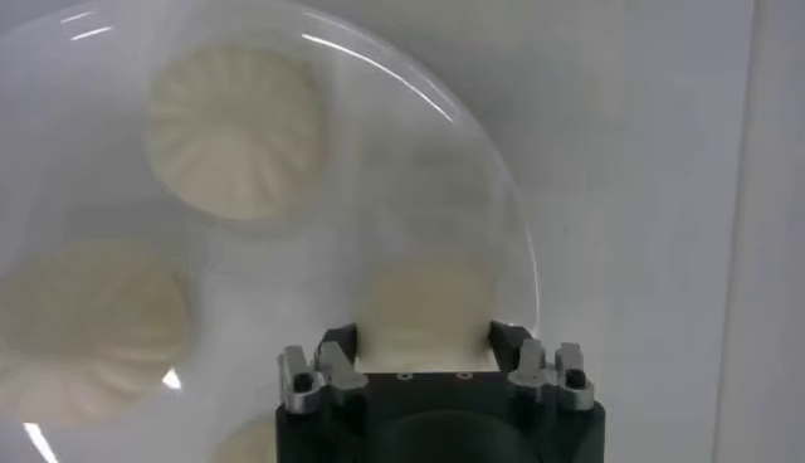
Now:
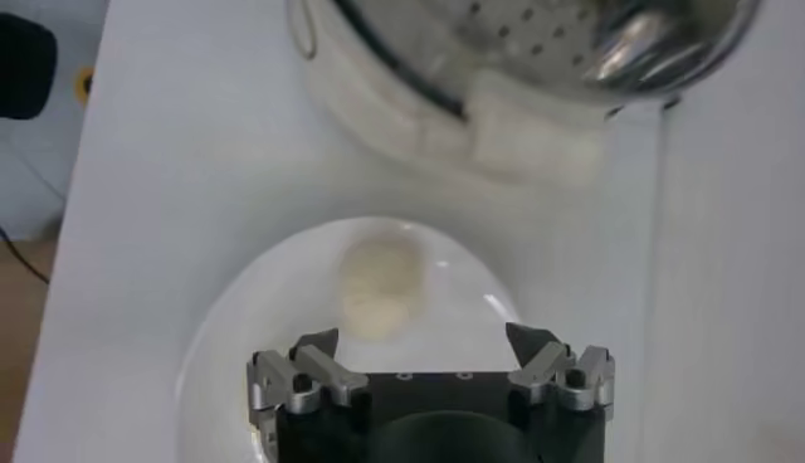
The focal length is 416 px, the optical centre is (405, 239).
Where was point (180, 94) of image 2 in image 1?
out of view
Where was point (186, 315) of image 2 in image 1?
out of view
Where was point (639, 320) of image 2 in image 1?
[761, 190]
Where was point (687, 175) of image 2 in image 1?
out of view
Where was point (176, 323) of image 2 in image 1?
out of view
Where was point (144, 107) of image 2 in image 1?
out of view
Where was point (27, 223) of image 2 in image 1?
out of view
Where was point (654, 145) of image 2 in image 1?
out of view
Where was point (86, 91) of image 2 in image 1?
out of view
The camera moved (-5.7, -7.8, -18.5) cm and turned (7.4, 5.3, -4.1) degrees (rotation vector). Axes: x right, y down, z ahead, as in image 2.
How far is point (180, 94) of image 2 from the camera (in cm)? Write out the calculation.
Same point in image 1: out of view, so can't triangulate
Estimated depth ≈ 34.6 cm
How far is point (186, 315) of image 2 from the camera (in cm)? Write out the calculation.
Same point in image 1: out of view, so can't triangulate
Estimated depth ≈ 33.7 cm
